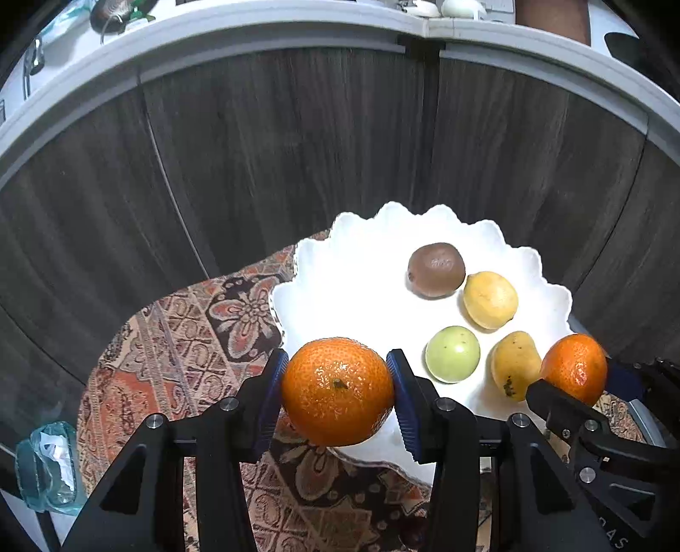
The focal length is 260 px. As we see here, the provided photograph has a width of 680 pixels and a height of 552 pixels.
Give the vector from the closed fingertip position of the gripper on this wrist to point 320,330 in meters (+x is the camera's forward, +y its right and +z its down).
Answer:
(0.094, -0.014, 0.001)

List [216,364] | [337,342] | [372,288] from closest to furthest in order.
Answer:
[337,342], [216,364], [372,288]

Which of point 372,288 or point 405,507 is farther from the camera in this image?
point 372,288

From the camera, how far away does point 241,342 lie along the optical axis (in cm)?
24.6

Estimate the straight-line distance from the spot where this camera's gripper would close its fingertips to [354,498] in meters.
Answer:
0.126

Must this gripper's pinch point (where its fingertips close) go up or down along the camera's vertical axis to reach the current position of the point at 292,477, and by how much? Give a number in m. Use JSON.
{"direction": "down", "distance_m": 0.112}

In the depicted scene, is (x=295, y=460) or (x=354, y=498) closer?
(x=354, y=498)

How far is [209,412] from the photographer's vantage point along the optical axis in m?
0.068

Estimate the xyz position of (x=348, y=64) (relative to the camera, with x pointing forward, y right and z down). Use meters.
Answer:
(0.274, 0.016, -0.324)

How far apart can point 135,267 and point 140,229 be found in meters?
0.064

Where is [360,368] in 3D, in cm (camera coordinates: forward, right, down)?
(9.1, 0.8, 2.9)

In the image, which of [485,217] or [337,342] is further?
[485,217]

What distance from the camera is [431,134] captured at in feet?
1.319

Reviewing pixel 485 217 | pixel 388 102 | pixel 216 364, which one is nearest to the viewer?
pixel 216 364

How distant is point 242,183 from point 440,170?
0.349 metres

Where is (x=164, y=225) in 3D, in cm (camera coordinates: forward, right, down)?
(29.6, -23.8, -8.7)

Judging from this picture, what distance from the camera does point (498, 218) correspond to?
1.185ft

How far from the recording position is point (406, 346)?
23.3cm

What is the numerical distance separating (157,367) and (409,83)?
557 mm

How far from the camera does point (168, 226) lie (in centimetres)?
30.1

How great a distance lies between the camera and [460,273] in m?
0.244

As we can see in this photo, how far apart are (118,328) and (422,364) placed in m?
0.472

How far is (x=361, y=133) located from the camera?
1.214 ft

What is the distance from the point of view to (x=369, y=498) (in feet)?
0.489

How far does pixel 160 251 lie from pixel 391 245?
319mm

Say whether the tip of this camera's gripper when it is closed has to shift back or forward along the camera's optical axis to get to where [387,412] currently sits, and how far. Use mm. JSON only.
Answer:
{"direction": "back", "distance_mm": 35}
